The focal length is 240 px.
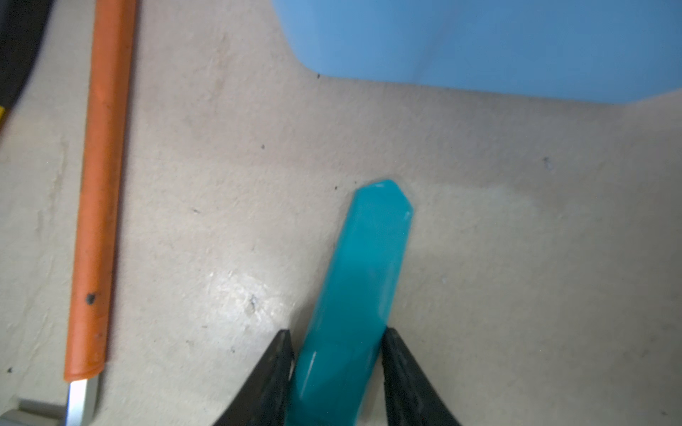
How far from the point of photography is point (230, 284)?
100 mm

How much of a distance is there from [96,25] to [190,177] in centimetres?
6.1

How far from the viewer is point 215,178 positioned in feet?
0.326

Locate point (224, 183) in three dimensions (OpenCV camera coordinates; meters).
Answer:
(-0.046, -0.010, 0.099)

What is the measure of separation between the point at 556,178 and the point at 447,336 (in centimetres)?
7.1

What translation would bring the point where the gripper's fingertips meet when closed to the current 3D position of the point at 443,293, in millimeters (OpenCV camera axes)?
(43, -20, 2)

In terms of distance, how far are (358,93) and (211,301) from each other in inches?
3.94

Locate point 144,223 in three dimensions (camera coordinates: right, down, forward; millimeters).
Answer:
(-82, 5, 101)

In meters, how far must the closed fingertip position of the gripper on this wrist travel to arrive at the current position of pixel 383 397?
0.029

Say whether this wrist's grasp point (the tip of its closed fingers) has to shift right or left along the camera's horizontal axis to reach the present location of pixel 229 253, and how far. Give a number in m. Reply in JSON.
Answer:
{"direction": "left", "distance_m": 0.044}

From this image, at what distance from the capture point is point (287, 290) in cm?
9.9

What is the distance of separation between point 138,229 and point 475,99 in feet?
0.480

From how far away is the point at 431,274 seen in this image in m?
0.096

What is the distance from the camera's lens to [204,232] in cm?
10.0

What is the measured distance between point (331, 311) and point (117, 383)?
10.0 cm

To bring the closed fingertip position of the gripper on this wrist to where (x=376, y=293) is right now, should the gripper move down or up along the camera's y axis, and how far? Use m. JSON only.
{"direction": "up", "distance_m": 0.022}

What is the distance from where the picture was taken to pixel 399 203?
9.1cm

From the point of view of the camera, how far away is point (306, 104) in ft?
0.317

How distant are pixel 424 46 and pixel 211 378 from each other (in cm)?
13.8

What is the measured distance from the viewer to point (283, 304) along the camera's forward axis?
0.099 m

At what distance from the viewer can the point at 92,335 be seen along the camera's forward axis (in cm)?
9.5

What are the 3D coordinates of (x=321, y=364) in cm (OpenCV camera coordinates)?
(-0.6, 5.2, 8.6)
